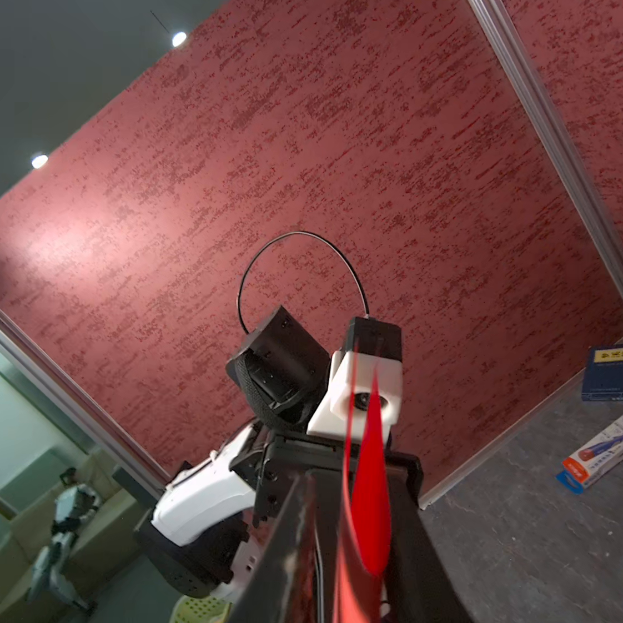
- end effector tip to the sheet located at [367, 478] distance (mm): 20
